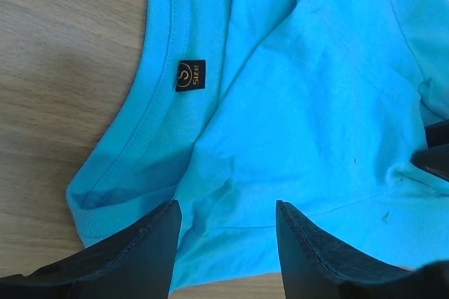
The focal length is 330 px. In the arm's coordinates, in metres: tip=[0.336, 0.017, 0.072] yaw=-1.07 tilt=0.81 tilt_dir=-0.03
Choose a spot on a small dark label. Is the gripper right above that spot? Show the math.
Small dark label: at (192, 70)
Where the gripper would land: (195, 185)
Gap right in the image ≈ 0.003 m
Gap up in the image ≈ 0.063 m
Image right, in the arm's axes = (cos(yaw), sin(yaw)) = (cos(-1.07), sin(-1.07)) = (0.480, -0.877)
Image up, in the arm's axes = (-sin(yaw), cos(yaw)) = (0.877, 0.480)
Move = gap right * image right + gap up * image up = 0.003 * (0.480, -0.877) + 0.063 * (0.877, 0.480) = (0.057, 0.028) m
New position = tip + move = (0.336, 0.017) + (0.057, 0.028) = (0.393, 0.045) m
Length of the move = sqrt(0.057^2 + 0.028^2) = 0.064 m
Lined up (within 0.02 m)? 0.064 >= 0.02, so no
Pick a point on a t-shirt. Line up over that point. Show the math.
T-shirt: at (332, 64)
Where the gripper would land: (195, 185)
Gap right in the image ≈ 0.093 m
Gap up in the image ≈ 0.070 m
Image right, in the arm's axes = (cos(yaw), sin(yaw)) = (cos(-1.07), sin(-1.07)) = (0.480, -0.877)
Image up, in the arm's axes = (-sin(yaw), cos(yaw)) = (0.877, 0.480)
Move = gap right * image right + gap up * image up = 0.093 * (0.480, -0.877) + 0.070 * (0.877, 0.480) = (0.106, -0.048) m
New position = tip + move = (0.336, 0.017) + (0.106, -0.048) = (0.442, -0.031) m
Length of the move = sqrt(0.106^2 + (-0.048)^2) = 0.116 m
Lined up before moving (within 0.02 m)? 0.116 >= 0.02, so no
